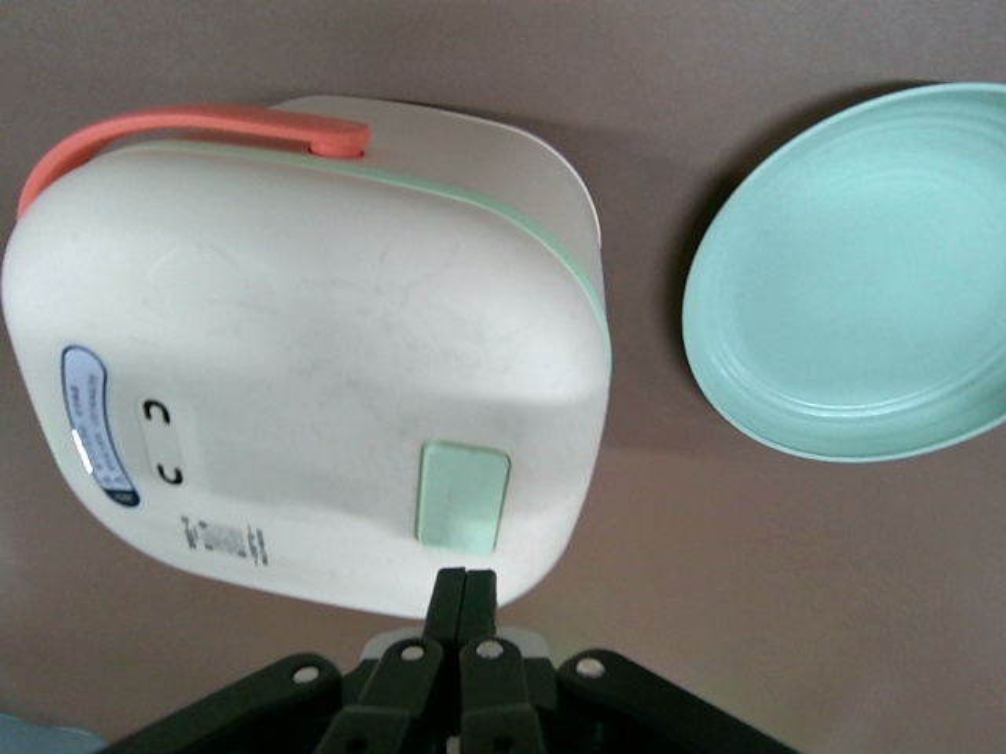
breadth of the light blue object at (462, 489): 2.5 centimeters
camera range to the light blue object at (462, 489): 18.0 centimeters
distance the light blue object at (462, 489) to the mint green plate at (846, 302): 24.7 centimeters
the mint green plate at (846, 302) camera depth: 31.8 centimeters
